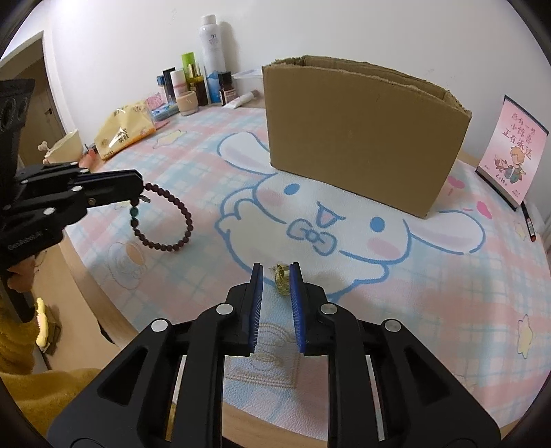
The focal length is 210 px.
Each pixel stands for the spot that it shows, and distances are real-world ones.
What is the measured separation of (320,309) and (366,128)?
0.460 ft

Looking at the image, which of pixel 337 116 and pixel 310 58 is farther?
pixel 310 58

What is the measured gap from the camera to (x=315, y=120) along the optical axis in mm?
166

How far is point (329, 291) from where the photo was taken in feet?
0.458

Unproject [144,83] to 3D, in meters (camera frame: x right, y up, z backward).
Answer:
(-0.468, 0.483, -0.538)

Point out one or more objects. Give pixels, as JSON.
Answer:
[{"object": "pen", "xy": [529, 224]}, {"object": "pink card", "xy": [513, 152]}, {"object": "dark red bead bracelet", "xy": [172, 224]}]

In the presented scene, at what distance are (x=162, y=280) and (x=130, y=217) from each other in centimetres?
10.2

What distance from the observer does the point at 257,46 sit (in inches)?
14.31

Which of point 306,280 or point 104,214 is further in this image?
point 104,214

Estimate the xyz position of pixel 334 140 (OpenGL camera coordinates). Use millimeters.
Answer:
(53, 68, -171)

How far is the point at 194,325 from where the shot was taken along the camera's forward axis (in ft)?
0.219

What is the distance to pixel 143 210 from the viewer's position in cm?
20.6

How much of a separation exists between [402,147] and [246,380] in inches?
7.87

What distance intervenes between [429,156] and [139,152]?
412 mm

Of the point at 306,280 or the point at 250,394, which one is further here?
the point at 306,280

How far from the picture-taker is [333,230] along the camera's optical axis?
0.175 meters

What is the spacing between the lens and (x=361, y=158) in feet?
0.559

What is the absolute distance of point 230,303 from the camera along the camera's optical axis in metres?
0.084
